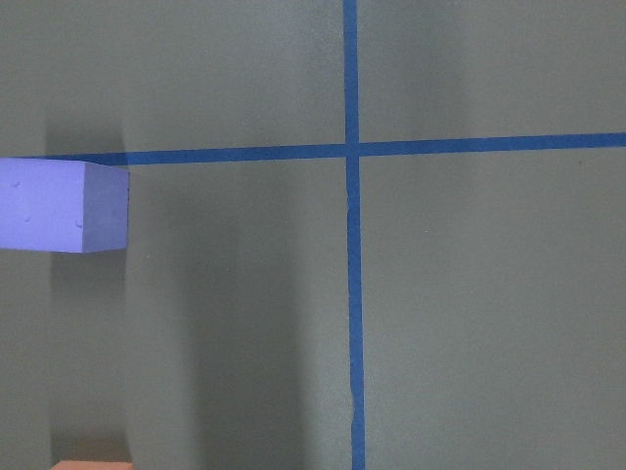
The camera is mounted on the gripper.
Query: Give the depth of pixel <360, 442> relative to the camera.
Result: I'd estimate 34.4 cm.
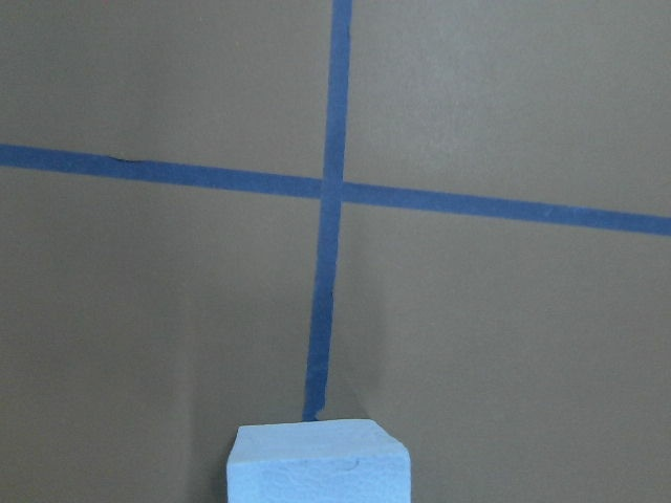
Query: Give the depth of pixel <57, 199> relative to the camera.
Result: I'd estimate 23.0 cm.
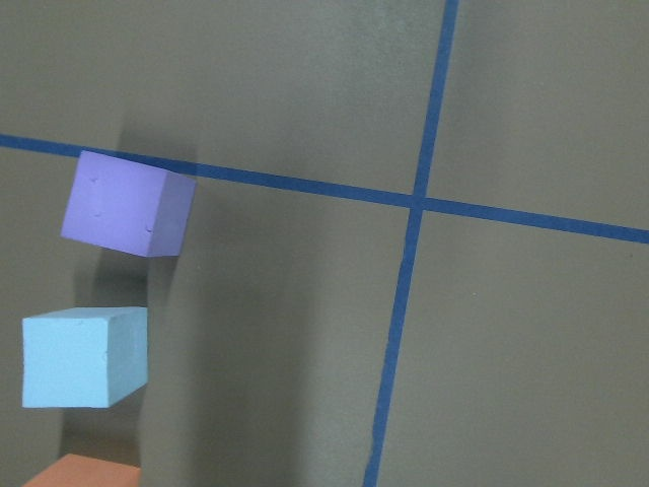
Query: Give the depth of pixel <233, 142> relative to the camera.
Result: I'd estimate 36.9 cm.
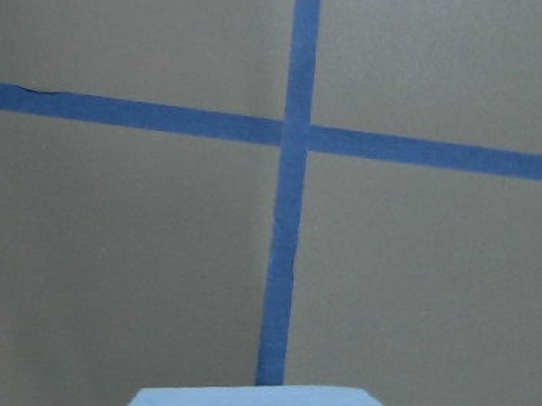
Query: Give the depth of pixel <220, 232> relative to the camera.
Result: I'd estimate 24.4 cm.
